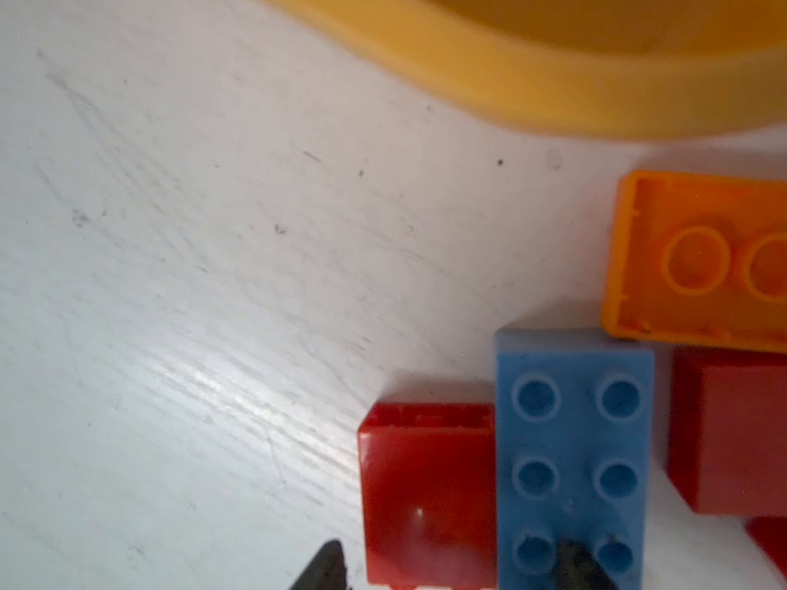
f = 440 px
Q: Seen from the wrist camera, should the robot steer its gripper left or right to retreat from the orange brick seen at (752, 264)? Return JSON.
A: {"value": "left"}
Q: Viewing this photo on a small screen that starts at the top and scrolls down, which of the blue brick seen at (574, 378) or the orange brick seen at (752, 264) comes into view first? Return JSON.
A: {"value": "the orange brick"}
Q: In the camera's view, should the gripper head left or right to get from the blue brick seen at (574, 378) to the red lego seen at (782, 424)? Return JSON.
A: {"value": "right"}
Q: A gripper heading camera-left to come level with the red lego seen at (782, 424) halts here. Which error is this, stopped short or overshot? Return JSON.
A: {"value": "overshot"}
